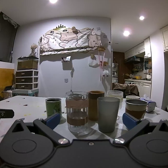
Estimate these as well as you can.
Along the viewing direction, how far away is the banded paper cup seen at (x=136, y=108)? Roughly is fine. Roughly 25cm from the viewpoint.
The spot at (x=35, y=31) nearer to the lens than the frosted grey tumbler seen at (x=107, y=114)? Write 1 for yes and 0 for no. 0
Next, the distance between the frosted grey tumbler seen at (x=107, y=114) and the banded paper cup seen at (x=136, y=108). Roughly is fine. That's roughly 9cm.
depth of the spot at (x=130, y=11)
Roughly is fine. Its depth is about 103cm.
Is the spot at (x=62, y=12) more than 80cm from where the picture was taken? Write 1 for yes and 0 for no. 1
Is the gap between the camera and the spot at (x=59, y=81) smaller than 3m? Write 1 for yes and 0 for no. 1
